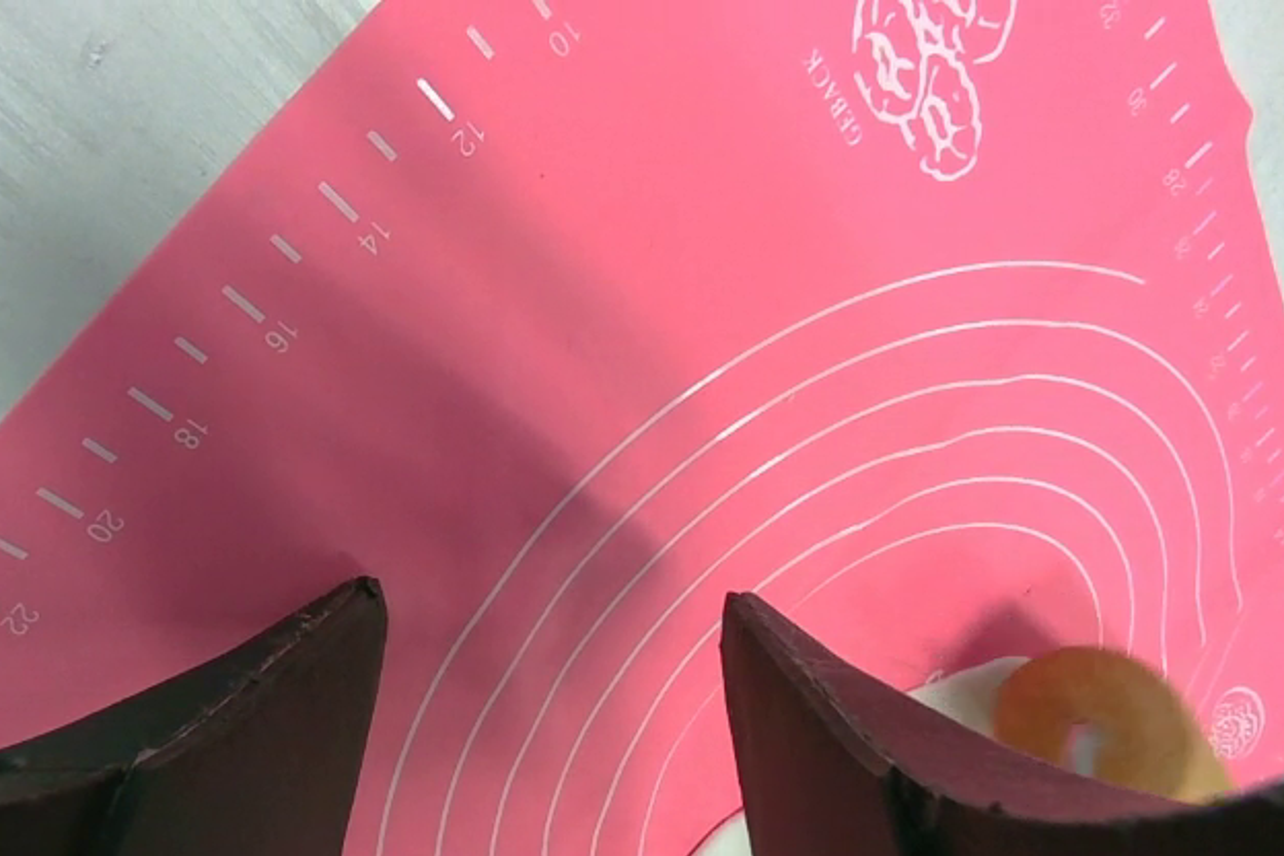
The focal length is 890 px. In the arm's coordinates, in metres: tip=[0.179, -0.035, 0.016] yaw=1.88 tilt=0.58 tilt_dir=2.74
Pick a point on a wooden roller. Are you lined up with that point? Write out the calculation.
Wooden roller: at (1081, 688)
Going straight down, the gripper lands at: (519, 566)
Error right in the image ≈ 0.126 m
Error up in the image ≈ -0.046 m
Image right, in the arm's axes = (cos(yaw), sin(yaw)) = (cos(1.88), sin(1.88)) = (-0.304, 0.953)
Image up, in the arm's axes = (-sin(yaw), cos(yaw)) = (-0.953, -0.304)
Move = error right × image right + error up × image up = 0.126 × (-0.304, 0.953) + (-0.046) × (-0.953, -0.304) = (0.006, 0.134) m
Goal = tip + move = (0.179, -0.035) + (0.006, 0.134) = (0.185, 0.099) m
Distance to move = √(0.006² + 0.134²) = 0.134 m
Lined up (within 0.02 m)? 0.134 ≥ 0.02, so no
